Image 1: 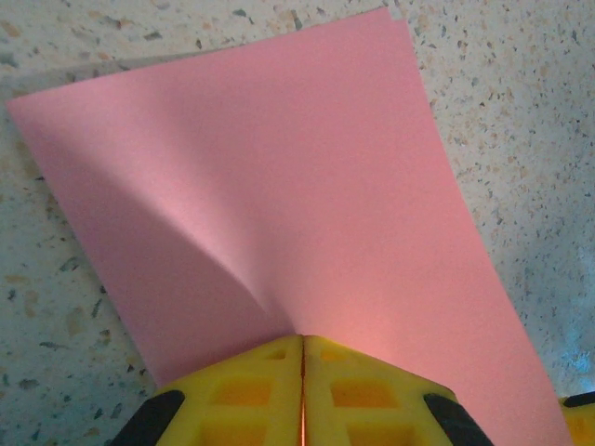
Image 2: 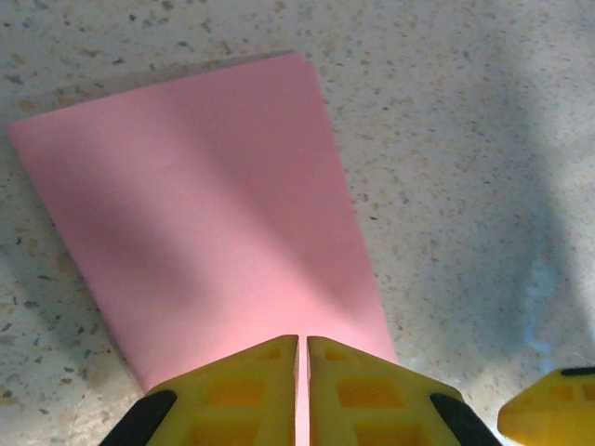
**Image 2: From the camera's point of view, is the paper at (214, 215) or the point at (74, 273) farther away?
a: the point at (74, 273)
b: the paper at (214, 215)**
b

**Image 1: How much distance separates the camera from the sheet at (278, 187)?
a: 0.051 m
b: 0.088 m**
b

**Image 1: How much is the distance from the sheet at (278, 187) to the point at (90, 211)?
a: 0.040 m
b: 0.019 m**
a

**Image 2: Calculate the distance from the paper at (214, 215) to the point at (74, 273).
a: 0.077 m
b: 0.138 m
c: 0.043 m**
c

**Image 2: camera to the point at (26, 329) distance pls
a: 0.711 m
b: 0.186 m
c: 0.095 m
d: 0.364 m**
c

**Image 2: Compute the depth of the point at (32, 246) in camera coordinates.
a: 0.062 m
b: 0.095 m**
b

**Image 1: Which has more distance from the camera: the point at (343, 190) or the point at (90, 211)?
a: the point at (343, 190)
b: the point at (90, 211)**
a

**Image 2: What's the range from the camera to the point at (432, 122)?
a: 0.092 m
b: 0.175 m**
b

